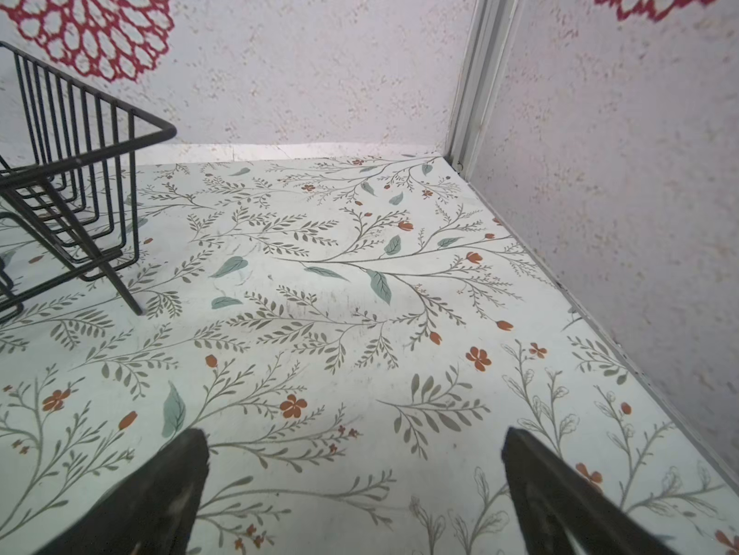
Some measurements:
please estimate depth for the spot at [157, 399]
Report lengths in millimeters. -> Its depth is about 181 millimeters.
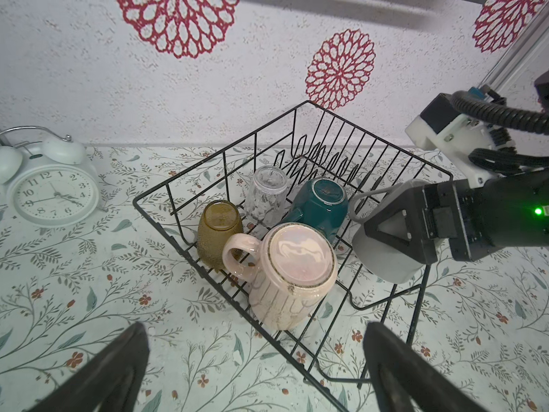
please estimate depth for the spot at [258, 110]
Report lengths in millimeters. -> Its depth is about 538 millimeters.
